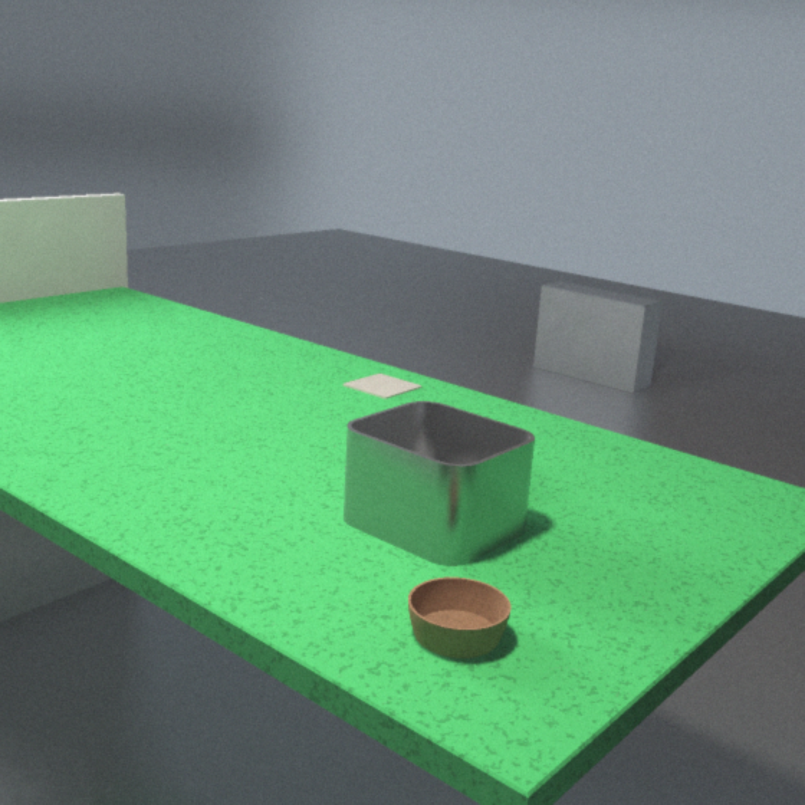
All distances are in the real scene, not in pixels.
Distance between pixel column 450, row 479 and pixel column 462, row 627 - 139 mm
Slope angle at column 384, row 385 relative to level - 0°
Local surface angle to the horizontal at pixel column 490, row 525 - 90°
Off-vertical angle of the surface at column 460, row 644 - 14°
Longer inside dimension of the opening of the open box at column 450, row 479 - 146 mm
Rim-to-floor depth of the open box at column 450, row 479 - 95 mm
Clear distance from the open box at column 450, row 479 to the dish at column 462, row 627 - 76 mm
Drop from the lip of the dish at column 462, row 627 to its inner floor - 26 mm
